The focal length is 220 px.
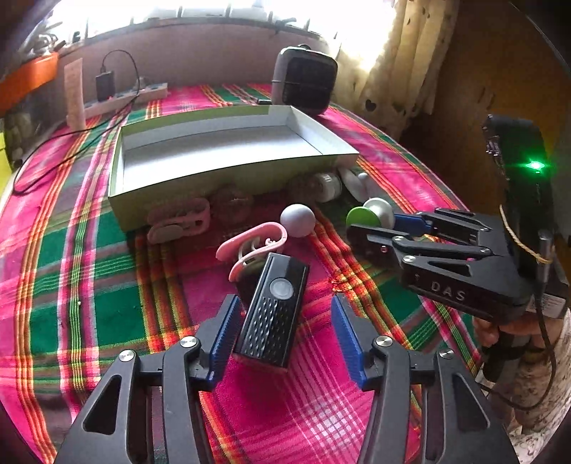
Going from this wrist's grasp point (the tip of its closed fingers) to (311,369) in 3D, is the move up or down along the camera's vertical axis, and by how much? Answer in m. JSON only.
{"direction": "down", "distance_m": 0.037}

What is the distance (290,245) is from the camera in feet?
0.535

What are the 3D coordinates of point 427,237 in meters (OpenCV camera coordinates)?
(0.158, -0.006, 0.208)

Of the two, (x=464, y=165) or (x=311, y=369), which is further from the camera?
(x=464, y=165)

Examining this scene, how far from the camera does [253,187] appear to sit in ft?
0.593

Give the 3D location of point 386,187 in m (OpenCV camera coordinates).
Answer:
(0.131, -0.072, 0.258)

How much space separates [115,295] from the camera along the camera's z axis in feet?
0.353

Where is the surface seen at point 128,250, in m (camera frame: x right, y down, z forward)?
(-0.113, 0.005, 0.130)

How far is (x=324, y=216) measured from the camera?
0.193 m

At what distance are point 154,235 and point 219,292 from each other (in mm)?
59

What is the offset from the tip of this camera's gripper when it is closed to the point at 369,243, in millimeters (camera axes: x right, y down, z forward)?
(60, -34, 19)

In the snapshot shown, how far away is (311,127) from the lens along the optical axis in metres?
0.265

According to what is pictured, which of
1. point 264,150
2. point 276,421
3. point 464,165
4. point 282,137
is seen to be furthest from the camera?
point 464,165

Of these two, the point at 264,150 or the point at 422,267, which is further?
the point at 264,150

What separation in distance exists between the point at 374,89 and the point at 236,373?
91.4 centimetres

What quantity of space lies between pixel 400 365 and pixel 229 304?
0.260 ft

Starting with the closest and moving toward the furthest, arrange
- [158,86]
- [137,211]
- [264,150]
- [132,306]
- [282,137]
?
1. [132,306]
2. [137,211]
3. [264,150]
4. [282,137]
5. [158,86]

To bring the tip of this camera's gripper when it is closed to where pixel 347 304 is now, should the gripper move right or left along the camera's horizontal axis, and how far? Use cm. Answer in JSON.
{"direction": "right", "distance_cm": 3.1}

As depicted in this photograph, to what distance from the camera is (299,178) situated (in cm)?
18.9

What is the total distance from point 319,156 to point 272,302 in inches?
5.58

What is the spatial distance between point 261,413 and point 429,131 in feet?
3.903

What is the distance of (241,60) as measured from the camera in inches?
18.66

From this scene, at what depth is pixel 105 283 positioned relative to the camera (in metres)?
0.110

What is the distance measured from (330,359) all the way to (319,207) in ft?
0.434

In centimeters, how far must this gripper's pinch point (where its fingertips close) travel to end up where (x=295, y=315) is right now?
2.3

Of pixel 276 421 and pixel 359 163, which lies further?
pixel 359 163

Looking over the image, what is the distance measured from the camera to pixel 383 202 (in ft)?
0.550
